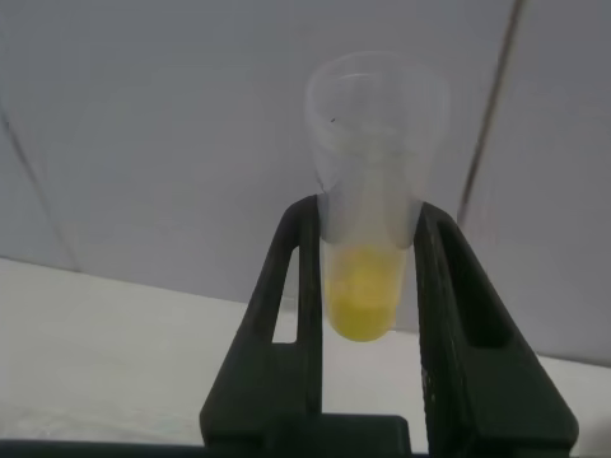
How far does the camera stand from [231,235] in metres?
0.397

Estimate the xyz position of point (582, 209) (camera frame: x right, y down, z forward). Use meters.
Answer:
(0.204, -0.015, 0.290)

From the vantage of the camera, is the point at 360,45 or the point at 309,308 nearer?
the point at 309,308

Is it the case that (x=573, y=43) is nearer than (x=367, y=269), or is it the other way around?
(x=367, y=269)

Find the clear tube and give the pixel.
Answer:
(367,299)

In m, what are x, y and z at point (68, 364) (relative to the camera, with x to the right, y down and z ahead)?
(-0.225, 0.129, 0.404)

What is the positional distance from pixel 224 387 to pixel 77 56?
335 mm

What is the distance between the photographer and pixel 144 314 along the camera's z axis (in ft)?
1.465

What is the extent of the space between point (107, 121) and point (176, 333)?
0.212 metres

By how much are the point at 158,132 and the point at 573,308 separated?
1.266 feet

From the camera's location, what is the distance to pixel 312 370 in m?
0.076

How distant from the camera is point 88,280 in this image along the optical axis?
483 mm

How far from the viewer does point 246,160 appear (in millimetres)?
341

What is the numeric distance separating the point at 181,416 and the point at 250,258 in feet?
0.496

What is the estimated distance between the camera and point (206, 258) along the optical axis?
1.395 feet

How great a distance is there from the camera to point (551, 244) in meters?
0.314

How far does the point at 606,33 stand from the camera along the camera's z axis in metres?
0.224
